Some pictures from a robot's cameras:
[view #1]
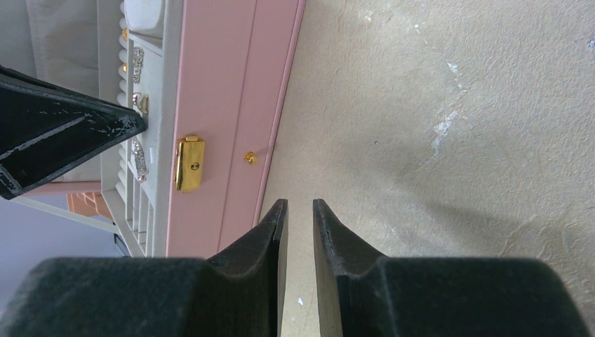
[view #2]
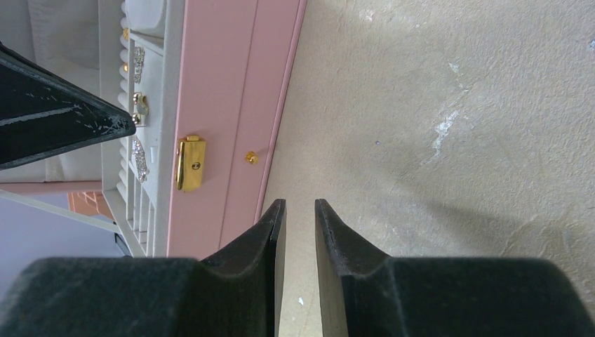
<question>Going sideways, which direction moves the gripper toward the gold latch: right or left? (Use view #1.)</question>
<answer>Left.</answer>
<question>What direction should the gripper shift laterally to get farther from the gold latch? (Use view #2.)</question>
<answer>Right.</answer>
